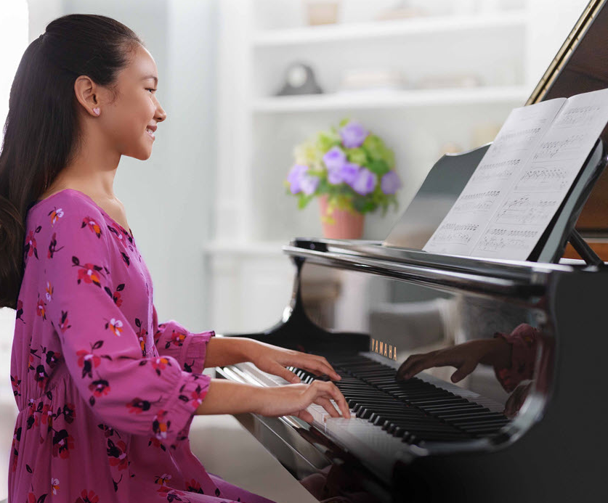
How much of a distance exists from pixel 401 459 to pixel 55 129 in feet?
2.54

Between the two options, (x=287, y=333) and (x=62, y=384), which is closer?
(x=62, y=384)

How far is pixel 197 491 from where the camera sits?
1.38 m

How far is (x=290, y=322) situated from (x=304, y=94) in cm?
281

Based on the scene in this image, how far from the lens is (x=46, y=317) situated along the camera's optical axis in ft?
3.79

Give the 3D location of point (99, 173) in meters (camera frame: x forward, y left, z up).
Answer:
(1.27, 0.36, 0.14)

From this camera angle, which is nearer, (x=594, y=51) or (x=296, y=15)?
(x=594, y=51)

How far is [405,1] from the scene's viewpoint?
4.22 meters

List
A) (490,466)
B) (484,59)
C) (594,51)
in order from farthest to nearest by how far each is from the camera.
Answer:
(484,59) > (594,51) > (490,466)

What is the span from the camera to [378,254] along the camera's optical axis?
1.59 meters

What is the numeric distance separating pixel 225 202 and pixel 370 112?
1.04 m

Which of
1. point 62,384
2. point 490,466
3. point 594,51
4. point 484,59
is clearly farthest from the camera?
point 484,59

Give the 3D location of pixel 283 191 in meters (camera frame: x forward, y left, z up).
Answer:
(4.67, 0.13, 0.38)

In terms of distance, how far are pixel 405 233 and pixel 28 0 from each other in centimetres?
274

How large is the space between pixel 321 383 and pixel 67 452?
428 millimetres

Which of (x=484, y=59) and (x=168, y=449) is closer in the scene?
(x=168, y=449)

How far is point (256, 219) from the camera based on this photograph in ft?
15.1

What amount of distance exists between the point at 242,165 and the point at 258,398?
3.45 m

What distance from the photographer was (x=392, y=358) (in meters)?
1.52

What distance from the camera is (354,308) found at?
1678mm

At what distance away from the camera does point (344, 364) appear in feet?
5.36

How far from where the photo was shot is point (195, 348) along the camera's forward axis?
1.57 meters

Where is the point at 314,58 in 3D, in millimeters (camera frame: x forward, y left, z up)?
(4585, -68, 1215)
